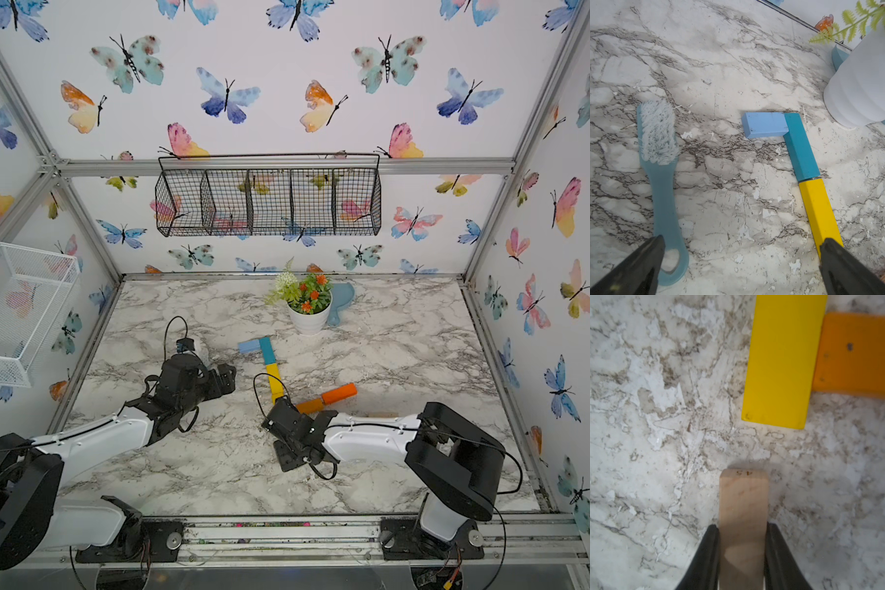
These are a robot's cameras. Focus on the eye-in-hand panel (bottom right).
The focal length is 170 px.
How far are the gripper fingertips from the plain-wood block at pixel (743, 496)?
29 millimetres from the fingertips.

